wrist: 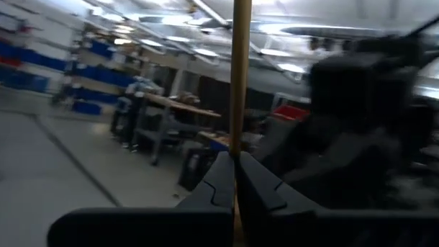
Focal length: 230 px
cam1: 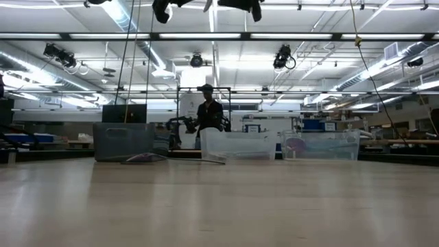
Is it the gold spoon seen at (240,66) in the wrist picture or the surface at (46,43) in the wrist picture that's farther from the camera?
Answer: The surface at (46,43) in the wrist picture
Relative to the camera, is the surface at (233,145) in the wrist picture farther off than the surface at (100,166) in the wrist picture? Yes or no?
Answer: No
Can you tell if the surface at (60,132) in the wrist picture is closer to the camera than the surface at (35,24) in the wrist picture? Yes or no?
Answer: Yes
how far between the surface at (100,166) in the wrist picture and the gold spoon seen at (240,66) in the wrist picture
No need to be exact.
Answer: 3.3 meters
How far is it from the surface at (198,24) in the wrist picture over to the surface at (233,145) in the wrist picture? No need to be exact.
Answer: 5.6 meters
